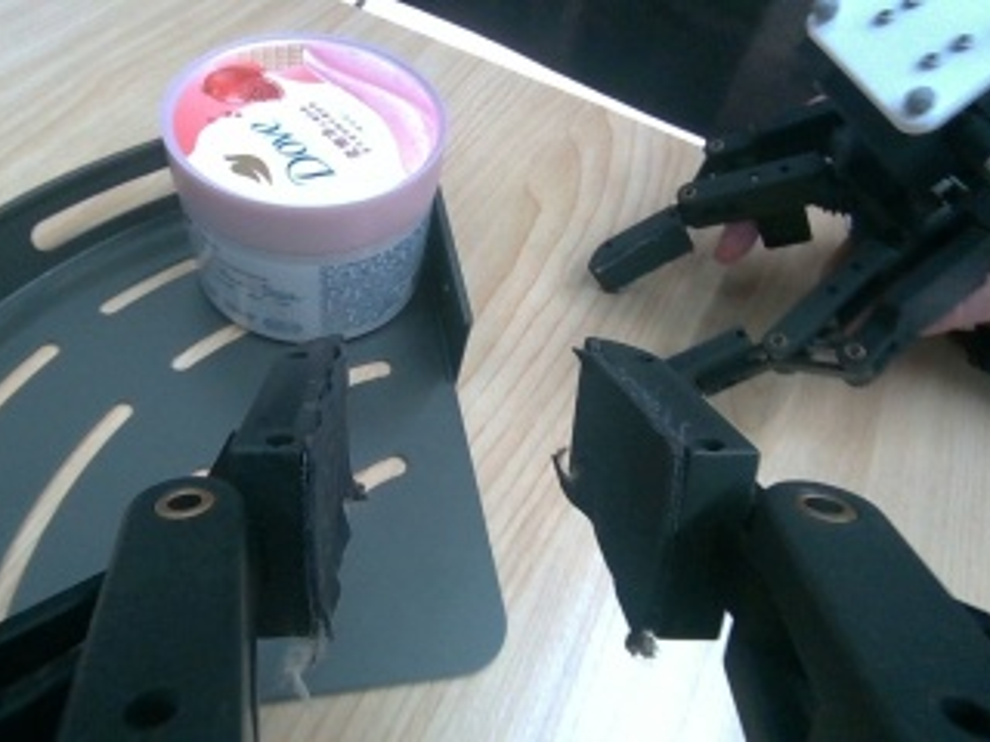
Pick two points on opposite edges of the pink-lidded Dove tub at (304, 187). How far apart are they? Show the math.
Physical size ≈ 8.3 cm
Edge pixels: (177, 188), (434, 188)
Apparent size = 434 - 177 = 257 px
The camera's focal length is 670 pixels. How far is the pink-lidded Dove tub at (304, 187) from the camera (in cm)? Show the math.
Depth = focal length × physical size / apparent size = 670 × 8.3 / 257 = 21.6 cm
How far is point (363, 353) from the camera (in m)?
0.259
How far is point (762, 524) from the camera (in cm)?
7.1
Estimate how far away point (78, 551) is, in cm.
20.9
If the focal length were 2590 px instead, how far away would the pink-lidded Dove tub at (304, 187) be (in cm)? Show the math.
Depth = focal length × physical size / apparent size = 2590 × 8.3 / 257 = 83.6 cm
